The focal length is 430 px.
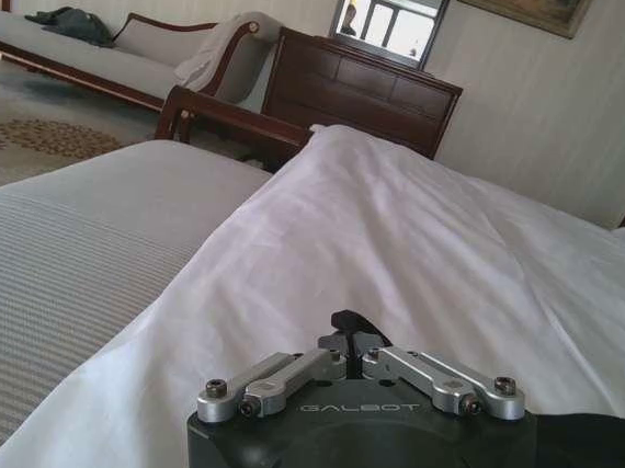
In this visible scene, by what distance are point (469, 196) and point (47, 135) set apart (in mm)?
2220

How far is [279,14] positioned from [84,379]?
3197 mm

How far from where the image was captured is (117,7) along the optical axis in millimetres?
3163

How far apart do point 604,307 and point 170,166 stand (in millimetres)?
956

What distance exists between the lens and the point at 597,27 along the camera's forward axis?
2.775m

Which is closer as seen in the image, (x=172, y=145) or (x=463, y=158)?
(x=172, y=145)

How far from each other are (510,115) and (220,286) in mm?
3165

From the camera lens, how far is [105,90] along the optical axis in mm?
2651

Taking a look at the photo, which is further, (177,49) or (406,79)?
(177,49)

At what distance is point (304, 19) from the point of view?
3.013 meters

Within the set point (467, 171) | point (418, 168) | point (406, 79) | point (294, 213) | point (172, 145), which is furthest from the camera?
point (467, 171)

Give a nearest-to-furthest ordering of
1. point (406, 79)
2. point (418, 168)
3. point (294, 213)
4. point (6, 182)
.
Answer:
point (294, 213) < point (418, 168) < point (6, 182) < point (406, 79)

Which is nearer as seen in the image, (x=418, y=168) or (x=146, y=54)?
(x=418, y=168)

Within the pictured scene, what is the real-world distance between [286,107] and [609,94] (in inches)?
86.37

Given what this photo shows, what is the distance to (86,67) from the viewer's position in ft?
8.605

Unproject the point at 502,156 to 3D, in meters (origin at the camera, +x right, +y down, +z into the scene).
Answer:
(1.393, -0.569, 3.130)

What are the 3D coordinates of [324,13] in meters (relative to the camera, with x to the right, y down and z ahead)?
(0.081, -1.512, 2.983)

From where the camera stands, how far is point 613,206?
10.277 ft

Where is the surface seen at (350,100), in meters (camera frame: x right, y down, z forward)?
(0.237, -0.829, 2.694)

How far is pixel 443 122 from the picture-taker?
2666mm

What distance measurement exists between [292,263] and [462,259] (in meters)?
0.273

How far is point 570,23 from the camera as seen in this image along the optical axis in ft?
9.119

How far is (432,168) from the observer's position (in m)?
1.123
